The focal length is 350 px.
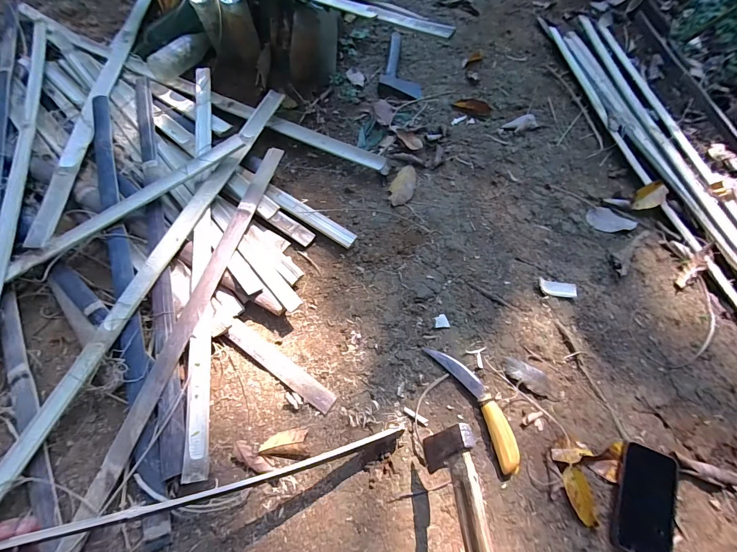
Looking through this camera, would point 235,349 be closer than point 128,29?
Yes

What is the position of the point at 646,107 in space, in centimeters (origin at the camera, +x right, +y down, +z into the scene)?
(79.6, -48.3, 98.8)

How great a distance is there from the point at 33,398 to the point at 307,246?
0.48m

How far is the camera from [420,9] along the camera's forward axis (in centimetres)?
119.2

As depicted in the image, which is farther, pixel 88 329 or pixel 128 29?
pixel 128 29

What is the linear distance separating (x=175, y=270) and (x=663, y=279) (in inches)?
37.81

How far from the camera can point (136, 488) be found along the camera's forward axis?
0.47 meters

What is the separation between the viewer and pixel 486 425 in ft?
1.79

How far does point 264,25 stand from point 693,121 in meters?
1.28

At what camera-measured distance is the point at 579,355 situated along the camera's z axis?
23.98 inches

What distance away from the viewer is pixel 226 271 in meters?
0.61

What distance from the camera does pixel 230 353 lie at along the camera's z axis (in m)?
0.58

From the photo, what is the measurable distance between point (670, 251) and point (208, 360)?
0.95 metres

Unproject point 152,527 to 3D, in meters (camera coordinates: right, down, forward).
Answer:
(-0.286, 0.333, 0.456)

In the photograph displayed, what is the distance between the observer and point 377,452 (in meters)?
0.52

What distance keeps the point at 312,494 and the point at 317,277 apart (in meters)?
0.35

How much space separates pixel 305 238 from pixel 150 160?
0.36 m

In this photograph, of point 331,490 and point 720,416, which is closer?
point 331,490

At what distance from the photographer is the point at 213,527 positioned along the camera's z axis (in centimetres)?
46.5

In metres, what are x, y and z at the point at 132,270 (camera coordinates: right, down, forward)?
(-0.419, -0.010, 0.613)

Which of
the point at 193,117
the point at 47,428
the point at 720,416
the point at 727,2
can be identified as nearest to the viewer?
the point at 47,428

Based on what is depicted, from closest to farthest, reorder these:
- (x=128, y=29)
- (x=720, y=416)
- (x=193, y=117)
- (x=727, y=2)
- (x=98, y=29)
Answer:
(x=720, y=416), (x=193, y=117), (x=128, y=29), (x=98, y=29), (x=727, y=2)

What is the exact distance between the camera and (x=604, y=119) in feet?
3.05
